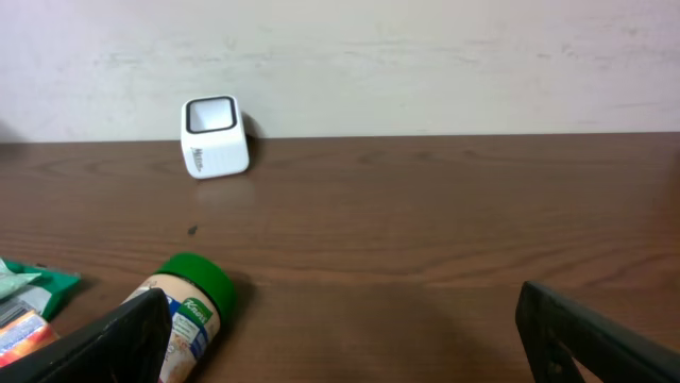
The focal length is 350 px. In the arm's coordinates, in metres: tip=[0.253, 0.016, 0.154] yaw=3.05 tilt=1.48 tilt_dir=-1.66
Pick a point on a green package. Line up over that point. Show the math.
Green package: pixel (40, 296)
Going straight down, the gripper lands: below the picture
Gap right in the picture ≈ -0.267 m
Gap up in the picture ≈ 0.146 m
Picture right, in the arm's axes = (cos(yaw), sin(yaw)) = (cos(3.05), sin(3.05)) = (-0.996, 0.091)
Picture up, in the arm's axes = (-sin(yaw), cos(yaw)) = (-0.091, -0.996)
Move = gap right × picture right + gap up × picture up = -0.267 × (-0.996, 0.091) + 0.146 × (-0.091, -0.996) = (0.253, -0.170) m
New position = tip + move = (0.253, 0.016) + (0.253, -0.170) = (0.506, -0.154) m
Length of the move = √(0.253² + (-0.170)²) = 0.305 m
Lined up before moving (within 0.02 m)? 0.305 ≥ 0.02, so no
